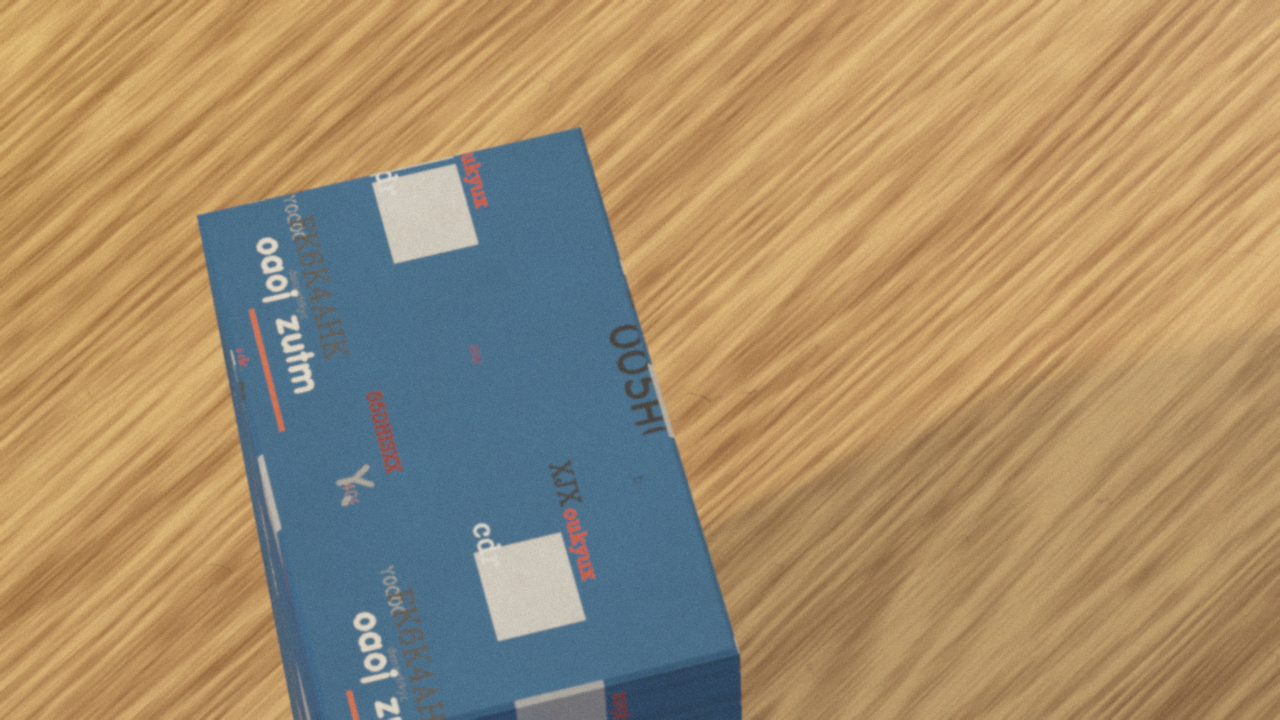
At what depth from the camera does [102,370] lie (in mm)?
963

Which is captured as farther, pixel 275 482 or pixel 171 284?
pixel 171 284

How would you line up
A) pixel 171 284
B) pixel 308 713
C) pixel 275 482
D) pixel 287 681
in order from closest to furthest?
pixel 275 482 → pixel 308 713 → pixel 287 681 → pixel 171 284

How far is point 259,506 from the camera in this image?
813 millimetres

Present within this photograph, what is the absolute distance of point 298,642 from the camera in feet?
2.536

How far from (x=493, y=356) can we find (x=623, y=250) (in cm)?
20.9

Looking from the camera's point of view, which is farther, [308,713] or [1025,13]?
[1025,13]

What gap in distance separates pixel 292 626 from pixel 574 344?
6.4 cm

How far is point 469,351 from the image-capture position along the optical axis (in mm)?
766

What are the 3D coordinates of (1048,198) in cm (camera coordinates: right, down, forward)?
(7.7, -3.1, 97.6)

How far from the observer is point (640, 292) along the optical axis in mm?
968

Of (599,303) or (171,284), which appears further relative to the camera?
(171,284)

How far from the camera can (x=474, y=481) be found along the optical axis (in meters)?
0.755

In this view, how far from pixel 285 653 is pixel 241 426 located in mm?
71

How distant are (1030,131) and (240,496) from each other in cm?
16.7

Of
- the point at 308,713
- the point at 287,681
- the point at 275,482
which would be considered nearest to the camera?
the point at 275,482

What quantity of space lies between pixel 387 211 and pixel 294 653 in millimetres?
77

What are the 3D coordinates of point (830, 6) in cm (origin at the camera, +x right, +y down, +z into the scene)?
(3.7, -6.9, 100.1)

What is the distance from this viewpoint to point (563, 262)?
0.774 meters

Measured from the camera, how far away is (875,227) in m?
0.974

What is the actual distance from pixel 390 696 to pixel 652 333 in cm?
23.6

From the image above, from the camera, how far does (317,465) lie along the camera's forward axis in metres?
0.757

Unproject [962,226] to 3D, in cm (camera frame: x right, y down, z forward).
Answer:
(6.1, -2.5, 97.3)
